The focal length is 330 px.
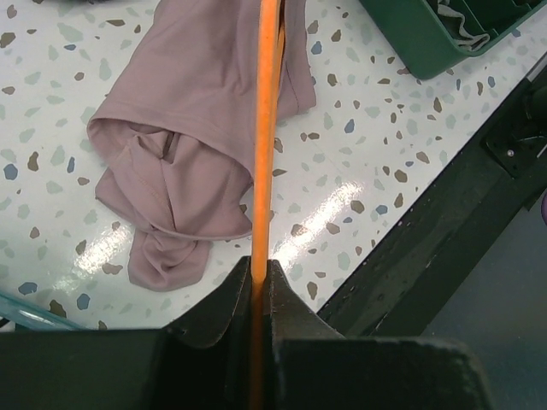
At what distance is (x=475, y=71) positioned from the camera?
0.448 m

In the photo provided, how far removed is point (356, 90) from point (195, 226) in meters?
0.255

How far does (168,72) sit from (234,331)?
321 mm

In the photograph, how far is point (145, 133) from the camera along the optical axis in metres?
0.319

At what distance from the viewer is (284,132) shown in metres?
0.385

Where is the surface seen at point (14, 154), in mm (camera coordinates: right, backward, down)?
(-260, -324, -53)

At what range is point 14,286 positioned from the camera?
31.6cm

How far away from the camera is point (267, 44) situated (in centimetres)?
11.5

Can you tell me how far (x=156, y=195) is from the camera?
301 millimetres

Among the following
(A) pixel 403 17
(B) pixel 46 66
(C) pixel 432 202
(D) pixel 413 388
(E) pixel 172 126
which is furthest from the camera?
(C) pixel 432 202

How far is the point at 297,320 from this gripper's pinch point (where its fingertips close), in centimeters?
7.0

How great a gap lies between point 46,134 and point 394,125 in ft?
1.276

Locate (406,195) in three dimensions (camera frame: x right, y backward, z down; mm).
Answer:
(158, -412, -16)

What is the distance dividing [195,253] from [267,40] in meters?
0.267

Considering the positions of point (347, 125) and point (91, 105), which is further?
point (347, 125)

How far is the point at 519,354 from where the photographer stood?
426mm

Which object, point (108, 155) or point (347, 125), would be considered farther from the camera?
point (347, 125)

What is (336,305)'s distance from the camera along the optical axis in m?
0.380

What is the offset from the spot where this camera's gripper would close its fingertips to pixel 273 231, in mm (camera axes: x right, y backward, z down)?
(3, -226, 3)

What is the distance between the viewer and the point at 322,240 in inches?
15.16

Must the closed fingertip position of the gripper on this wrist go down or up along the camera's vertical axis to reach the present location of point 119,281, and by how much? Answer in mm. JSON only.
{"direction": "down", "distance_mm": 50}

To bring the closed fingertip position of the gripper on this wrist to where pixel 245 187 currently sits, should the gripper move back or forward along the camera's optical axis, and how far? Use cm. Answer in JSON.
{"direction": "forward", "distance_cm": 19.8}

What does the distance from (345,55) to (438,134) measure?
156 millimetres

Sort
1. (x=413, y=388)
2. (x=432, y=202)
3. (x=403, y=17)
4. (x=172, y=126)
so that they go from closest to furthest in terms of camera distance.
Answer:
(x=413, y=388) < (x=172, y=126) < (x=403, y=17) < (x=432, y=202)

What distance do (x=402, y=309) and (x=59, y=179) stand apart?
402mm

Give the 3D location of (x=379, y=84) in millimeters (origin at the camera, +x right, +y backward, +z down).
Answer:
(125, -415, -154)
